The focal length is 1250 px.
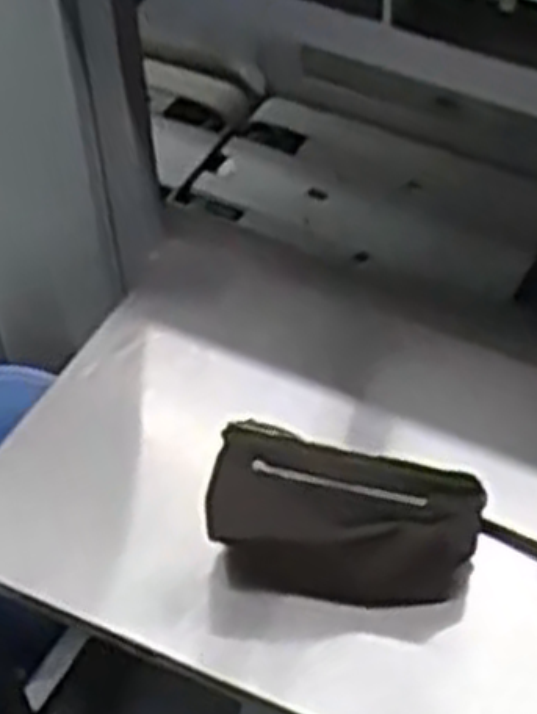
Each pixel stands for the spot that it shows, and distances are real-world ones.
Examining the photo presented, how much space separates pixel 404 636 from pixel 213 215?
2.732 ft

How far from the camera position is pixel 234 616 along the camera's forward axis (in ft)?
3.483

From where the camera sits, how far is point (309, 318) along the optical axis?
5.594 feet

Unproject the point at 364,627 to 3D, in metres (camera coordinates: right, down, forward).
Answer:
(0.083, 0.234, 1.065)

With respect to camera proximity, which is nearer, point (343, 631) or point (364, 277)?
point (343, 631)

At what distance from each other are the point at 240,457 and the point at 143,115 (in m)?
0.735

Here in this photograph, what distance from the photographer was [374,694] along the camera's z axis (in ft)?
3.474

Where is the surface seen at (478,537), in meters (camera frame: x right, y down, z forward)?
(0.183, 0.157, 1.070)

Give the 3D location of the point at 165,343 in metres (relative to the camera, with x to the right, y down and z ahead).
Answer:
(-0.104, -0.012, 1.289)

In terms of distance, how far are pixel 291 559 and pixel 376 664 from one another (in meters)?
0.122

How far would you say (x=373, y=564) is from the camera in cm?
104.4

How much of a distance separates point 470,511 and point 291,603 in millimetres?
175

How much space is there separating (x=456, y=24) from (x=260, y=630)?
0.687m

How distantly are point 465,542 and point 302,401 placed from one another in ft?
0.959

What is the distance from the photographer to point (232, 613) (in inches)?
41.82

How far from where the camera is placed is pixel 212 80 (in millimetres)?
1927

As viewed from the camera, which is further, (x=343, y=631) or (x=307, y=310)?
(x=307, y=310)

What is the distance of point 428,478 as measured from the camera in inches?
42.17

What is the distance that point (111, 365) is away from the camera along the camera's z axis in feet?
4.217

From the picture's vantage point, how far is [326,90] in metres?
1.924
